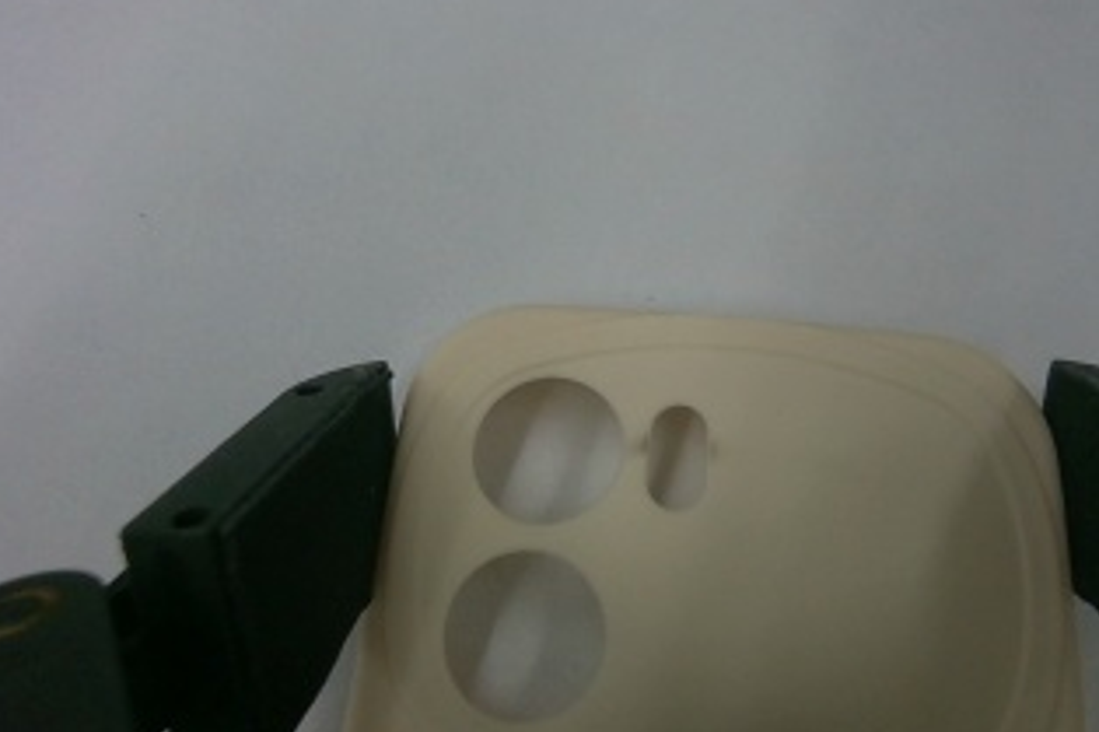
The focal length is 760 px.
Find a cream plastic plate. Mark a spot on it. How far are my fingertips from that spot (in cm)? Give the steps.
Where the fingertips would meet: at (719, 391), depth ~ 11.2 cm
Cream plastic plate: at (726, 565), depth ~ 7.8 cm
Ahead = object depth - fingertip depth = 7.8 - 11.2 = -3.4 cm
Right of the fingertips ~ -0.3 cm
Down from the fingertips ~ 1.6 cm
Total distance = sqrt(ahead**2 + right**2 + down**2) = sqrt((-3.4)**2 + (-0.3)**2 + 1.6**2) = 3.8 cm
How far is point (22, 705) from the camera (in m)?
0.047
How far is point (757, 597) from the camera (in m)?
0.077
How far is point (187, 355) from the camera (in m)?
0.104
